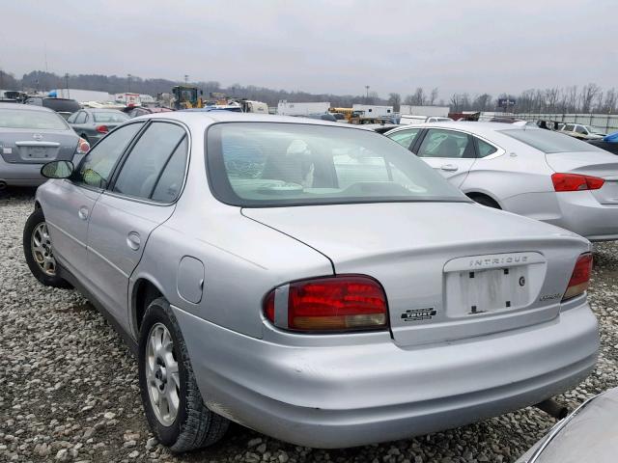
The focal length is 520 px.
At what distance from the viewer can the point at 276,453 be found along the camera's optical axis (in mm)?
2307

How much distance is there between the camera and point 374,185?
2.56m

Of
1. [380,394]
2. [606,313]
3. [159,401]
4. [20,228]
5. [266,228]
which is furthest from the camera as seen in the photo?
[20,228]

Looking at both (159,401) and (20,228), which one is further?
(20,228)

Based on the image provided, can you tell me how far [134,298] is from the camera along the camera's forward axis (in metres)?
2.51

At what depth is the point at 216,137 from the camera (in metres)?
2.51

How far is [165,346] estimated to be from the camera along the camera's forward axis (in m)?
2.25

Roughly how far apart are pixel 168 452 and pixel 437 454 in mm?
1202

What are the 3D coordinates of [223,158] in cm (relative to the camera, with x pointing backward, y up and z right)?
(-238, 33, -39)

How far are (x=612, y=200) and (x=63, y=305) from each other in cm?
499

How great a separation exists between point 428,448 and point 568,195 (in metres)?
3.45

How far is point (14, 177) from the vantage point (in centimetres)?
785

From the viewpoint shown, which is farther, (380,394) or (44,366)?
(44,366)

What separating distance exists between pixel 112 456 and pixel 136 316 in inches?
24.7

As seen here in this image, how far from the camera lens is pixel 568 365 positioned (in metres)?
2.03

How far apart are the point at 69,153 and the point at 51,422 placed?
668 cm

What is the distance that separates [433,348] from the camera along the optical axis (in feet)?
5.75

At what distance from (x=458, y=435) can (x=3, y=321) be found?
3.16m

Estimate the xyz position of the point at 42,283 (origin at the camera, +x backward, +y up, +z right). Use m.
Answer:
(-4.33, -0.43, -2.20)

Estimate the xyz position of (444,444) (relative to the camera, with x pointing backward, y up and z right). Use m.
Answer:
(-2.44, -0.99, 0.63)

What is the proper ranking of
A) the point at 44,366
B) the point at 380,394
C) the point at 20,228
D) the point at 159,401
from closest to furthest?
the point at 380,394, the point at 159,401, the point at 44,366, the point at 20,228

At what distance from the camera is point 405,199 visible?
243 cm

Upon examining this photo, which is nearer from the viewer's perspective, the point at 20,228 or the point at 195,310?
the point at 195,310
